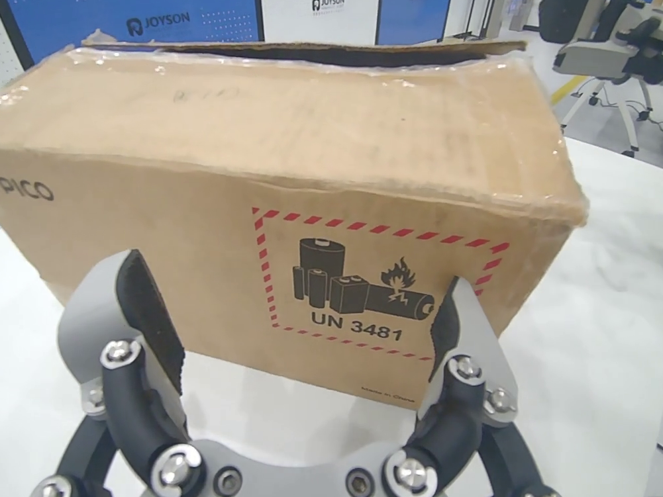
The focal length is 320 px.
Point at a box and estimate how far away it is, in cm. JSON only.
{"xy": [303, 211], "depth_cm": 11.2}
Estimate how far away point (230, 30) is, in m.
2.026
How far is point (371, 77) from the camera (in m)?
0.148
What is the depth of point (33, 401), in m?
0.221
